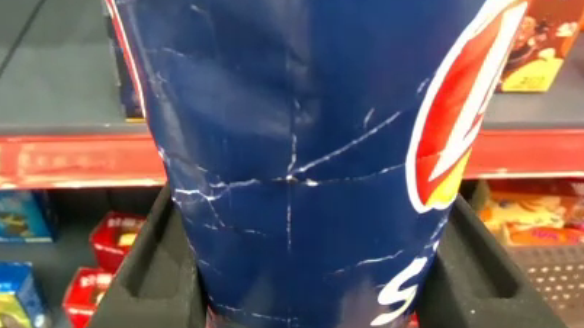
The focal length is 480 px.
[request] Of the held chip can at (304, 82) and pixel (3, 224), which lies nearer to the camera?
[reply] Of the held chip can at (304, 82) and pixel (3, 224), nearest the camera position is the held chip can at (304, 82).
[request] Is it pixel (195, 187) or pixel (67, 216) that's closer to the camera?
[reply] In this photo, of pixel (195, 187) and pixel (67, 216), the one closer to the camera is pixel (195, 187).
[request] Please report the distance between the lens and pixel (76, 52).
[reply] From the viewpoint of this photo, pixel (76, 52) is 37.6 centimetres away.
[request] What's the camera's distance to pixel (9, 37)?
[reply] In camera coordinates, pixel (9, 37) has a depth of 38.4 centimetres.
